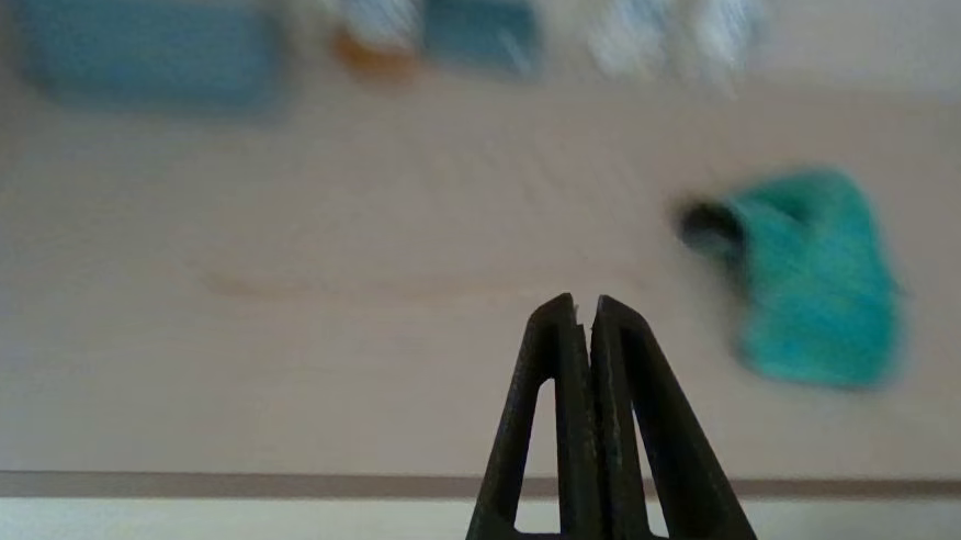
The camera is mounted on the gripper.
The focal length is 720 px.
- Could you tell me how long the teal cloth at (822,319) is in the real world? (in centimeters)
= 13.7
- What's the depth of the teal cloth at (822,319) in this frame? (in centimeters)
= 41.7
